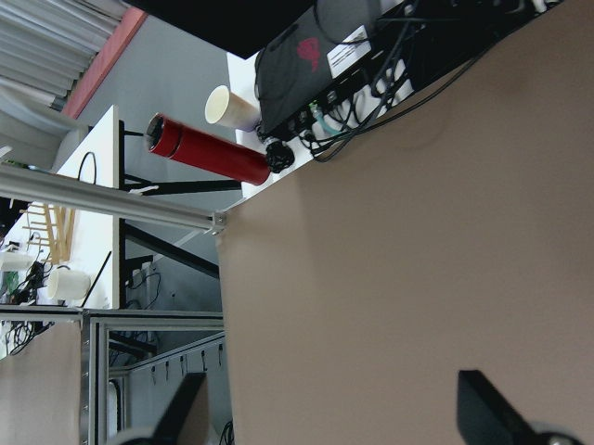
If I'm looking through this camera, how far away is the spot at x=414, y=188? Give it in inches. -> About 20.6 inches from the camera.
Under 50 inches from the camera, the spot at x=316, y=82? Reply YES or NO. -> YES.
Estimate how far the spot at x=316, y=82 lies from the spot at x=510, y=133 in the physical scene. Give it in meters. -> Just about 0.349 meters.
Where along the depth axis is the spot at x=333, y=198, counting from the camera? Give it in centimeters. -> 61.6 centimeters, roughly.
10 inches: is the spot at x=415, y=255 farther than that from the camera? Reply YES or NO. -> YES.
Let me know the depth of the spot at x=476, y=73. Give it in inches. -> The camera is 19.5 inches from the spot at x=476, y=73.
